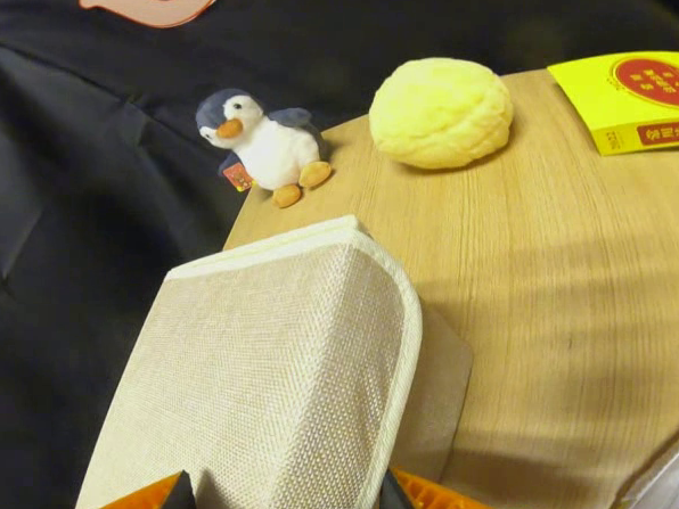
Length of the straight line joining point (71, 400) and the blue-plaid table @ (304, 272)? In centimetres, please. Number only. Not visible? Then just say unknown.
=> unknown
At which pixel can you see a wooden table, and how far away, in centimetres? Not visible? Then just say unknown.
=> (600, 279), 25.7 cm
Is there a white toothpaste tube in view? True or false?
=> False.
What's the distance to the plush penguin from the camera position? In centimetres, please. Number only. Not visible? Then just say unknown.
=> 54.8
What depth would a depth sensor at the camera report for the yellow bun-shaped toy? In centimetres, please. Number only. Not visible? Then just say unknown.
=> 36.3
